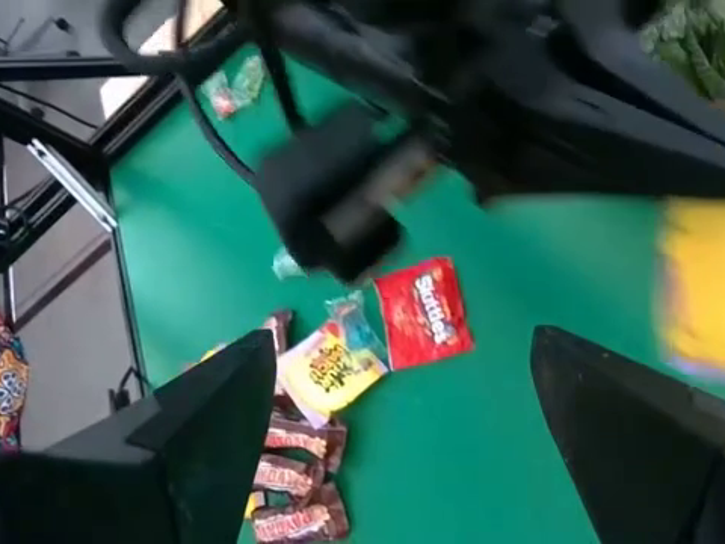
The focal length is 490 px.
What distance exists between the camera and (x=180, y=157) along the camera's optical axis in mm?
653

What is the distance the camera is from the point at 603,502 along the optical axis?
0.267 feet

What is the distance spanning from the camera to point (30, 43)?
2.892m

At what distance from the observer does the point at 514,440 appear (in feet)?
1.174

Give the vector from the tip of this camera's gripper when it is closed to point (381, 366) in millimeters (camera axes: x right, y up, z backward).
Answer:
(7, -62, -311)

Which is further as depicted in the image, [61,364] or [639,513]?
[61,364]

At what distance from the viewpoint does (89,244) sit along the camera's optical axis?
7.158ft

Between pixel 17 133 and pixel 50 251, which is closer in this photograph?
pixel 17 133

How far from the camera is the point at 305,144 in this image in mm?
142

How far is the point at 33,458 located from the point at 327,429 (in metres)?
0.385

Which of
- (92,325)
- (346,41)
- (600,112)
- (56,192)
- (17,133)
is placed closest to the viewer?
(600,112)

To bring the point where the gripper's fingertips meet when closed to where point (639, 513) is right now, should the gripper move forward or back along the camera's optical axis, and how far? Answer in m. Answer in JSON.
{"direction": "back", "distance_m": 0.037}

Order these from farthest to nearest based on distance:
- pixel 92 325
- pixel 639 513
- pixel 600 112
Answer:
1. pixel 92 325
2. pixel 600 112
3. pixel 639 513

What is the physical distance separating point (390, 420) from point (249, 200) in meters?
0.300

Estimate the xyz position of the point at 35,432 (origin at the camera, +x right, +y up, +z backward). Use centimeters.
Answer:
(-137.1, -67.4, -201.1)

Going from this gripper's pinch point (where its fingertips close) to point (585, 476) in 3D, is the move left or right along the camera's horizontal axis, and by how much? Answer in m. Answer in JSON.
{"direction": "right", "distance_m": 0.030}

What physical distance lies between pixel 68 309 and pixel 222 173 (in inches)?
75.22

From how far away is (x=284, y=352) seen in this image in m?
0.455

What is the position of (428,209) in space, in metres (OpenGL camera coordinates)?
(0.059, 0.057, -0.447)

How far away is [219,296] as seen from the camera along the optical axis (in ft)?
1.783

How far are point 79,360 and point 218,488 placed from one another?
2249 mm

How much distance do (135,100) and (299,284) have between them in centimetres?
43.1

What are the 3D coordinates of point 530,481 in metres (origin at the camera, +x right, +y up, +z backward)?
(0.118, -0.147, -0.345)

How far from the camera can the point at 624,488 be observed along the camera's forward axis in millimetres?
75

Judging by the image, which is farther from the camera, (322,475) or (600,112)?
(322,475)

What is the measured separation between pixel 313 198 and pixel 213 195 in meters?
0.493

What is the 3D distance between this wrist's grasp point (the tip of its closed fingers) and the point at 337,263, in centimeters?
5.5
